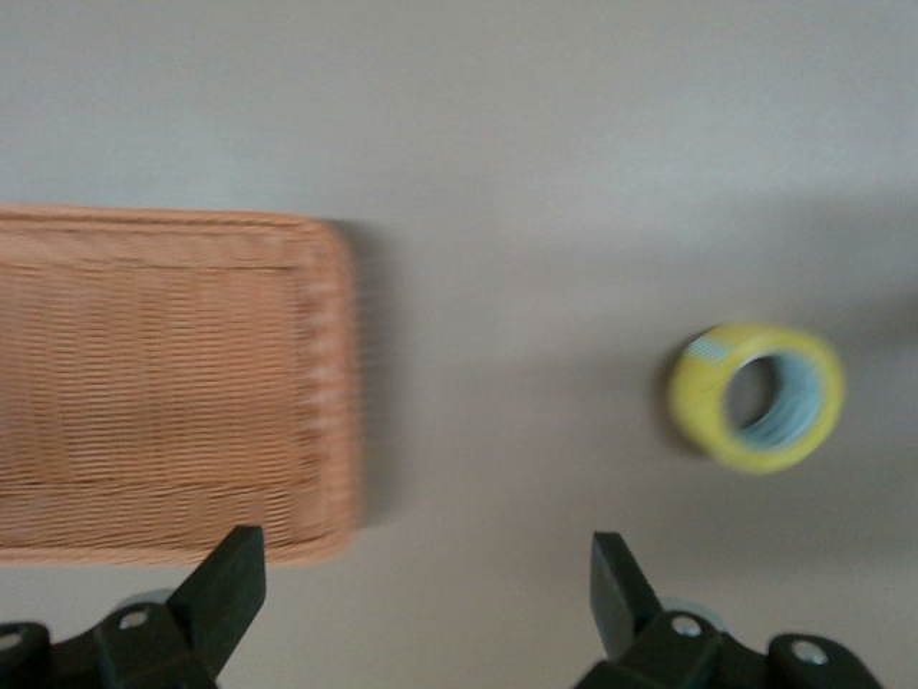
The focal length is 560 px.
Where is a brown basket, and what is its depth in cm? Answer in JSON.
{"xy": [180, 386], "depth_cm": 41.9}
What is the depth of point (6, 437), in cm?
41.7
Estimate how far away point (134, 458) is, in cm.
42.9
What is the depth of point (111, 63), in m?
0.378
